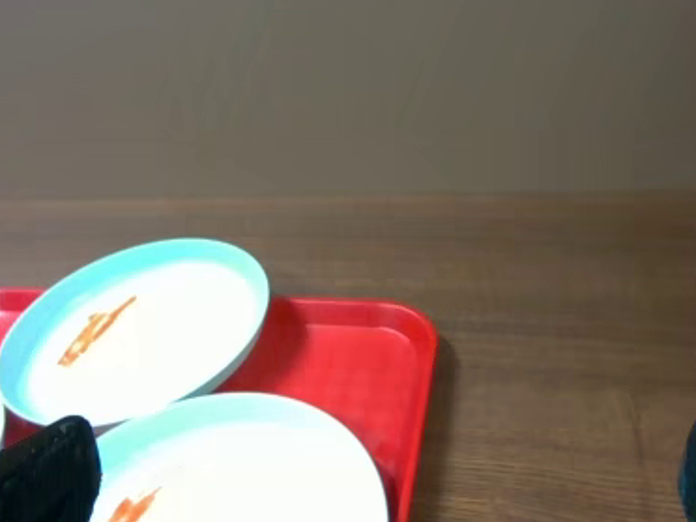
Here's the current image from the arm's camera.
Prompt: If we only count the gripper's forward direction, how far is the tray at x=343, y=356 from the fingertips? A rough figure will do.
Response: Roughly 0.26 m.

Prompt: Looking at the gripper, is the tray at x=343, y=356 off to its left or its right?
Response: Left.

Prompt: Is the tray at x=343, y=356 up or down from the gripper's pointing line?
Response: Down.

